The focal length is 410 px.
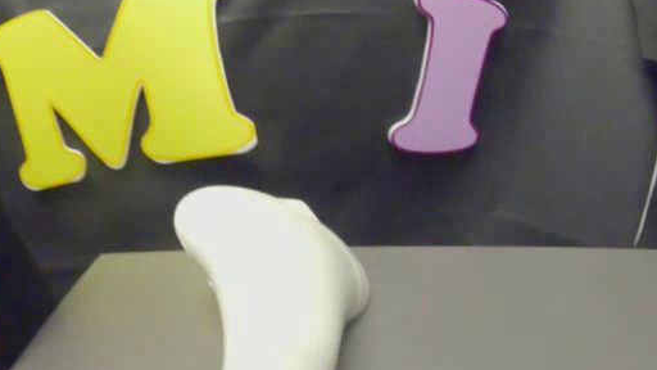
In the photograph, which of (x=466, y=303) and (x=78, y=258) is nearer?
(x=466, y=303)

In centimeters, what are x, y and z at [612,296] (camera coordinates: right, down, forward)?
(20.1, 7.0, 22.9)

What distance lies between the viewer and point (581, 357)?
0.172 metres

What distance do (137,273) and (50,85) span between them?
353 mm

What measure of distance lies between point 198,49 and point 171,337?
0.410 meters

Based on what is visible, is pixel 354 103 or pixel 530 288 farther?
pixel 354 103

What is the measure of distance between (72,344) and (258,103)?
0.411 metres

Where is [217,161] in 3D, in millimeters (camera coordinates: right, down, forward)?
(-144, -40, 538)

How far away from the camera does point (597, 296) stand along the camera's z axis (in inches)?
9.10

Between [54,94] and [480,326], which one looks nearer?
[480,326]

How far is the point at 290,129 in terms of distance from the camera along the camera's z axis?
0.554 metres

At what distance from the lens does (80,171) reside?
490 mm

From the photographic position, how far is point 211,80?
1.619 ft

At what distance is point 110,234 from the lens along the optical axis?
1.756 ft

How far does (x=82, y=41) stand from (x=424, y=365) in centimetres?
54.1

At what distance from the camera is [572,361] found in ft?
0.557

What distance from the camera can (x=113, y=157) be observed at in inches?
19.38
